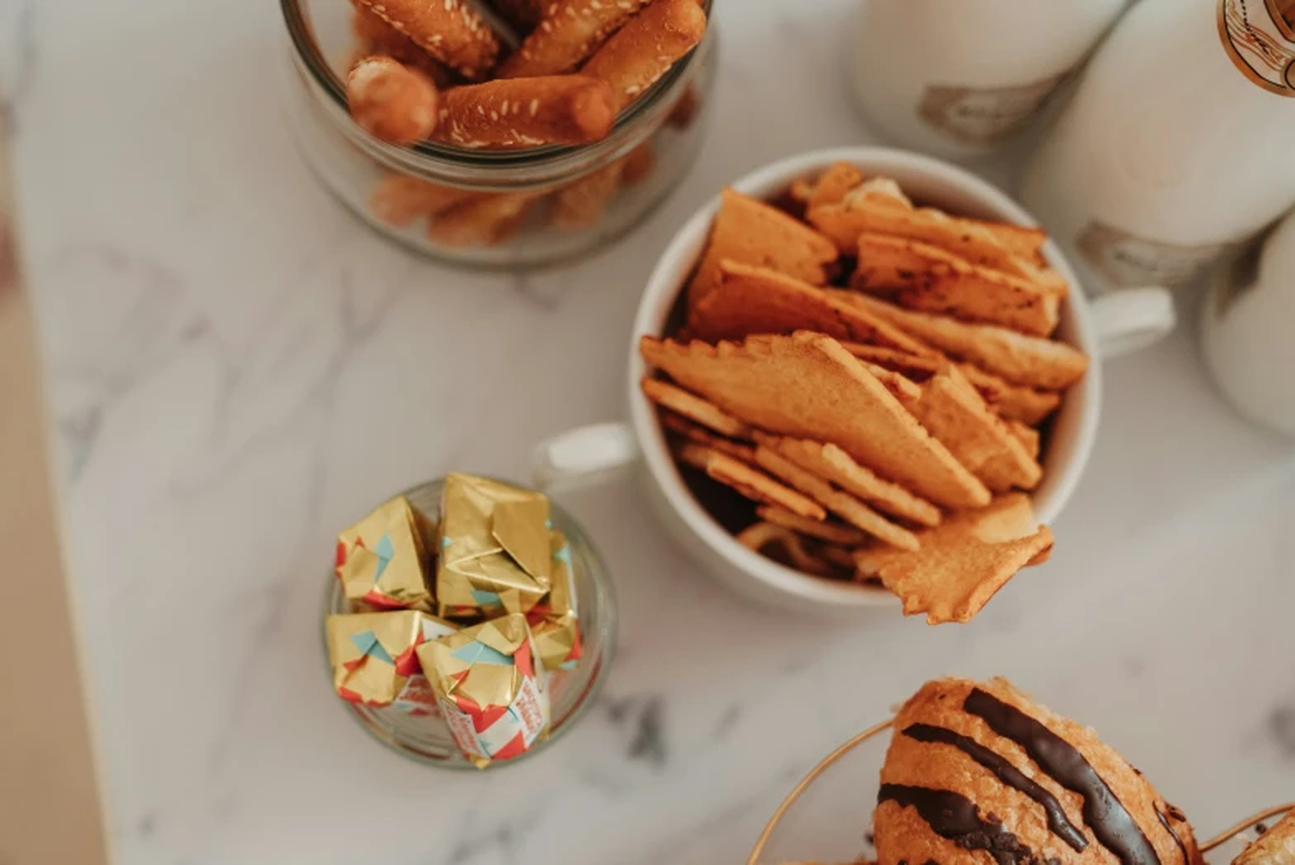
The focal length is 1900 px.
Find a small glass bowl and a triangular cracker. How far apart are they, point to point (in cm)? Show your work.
Small glass bowl: pixel (563, 685), depth ≈ 47.8 cm
Triangular cracker: pixel (821, 407), depth ≈ 44.2 cm
Gap in the image plane ≈ 9.3 cm
Depth gap = 47.8 - 44.2 = 3.6 cm
Straight-line distance = √(gap in the image plane² + depth gap²) = √(9.3² + 3.6²) = 10.0 cm
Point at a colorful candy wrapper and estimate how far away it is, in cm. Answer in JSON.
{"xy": [490, 688], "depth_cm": 43.0}
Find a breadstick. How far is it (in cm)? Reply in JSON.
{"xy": [526, 113], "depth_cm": 40.7}
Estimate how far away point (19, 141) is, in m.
0.523
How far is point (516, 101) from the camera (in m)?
0.408
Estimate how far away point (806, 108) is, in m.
0.539
